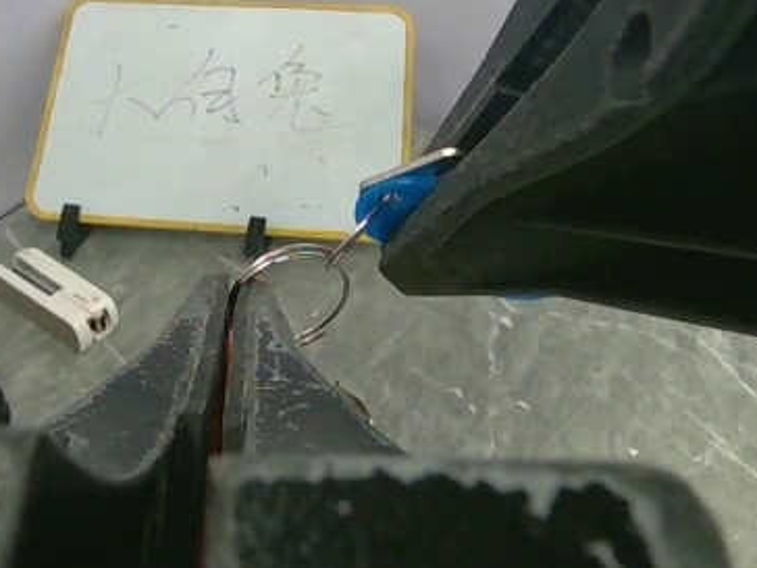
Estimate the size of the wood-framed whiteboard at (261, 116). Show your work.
Actual size ≈ 29.9 cm
Edges: (45, 103), (409, 126)
Apparent size = √((409 - 45)² + (126 - 103)²) = 365 px
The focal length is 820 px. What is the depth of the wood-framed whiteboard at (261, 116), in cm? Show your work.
Depth = focal length · actual size / apparent size = 820 · 29.9 / 365 = 67.2 cm
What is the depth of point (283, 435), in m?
0.08
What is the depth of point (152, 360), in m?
0.10
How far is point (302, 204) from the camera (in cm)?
62.8
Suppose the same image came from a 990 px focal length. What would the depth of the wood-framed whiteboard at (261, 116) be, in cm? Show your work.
Depth = focal length · actual size / apparent size = 990 · 29.9 / 365 = 81.1 cm
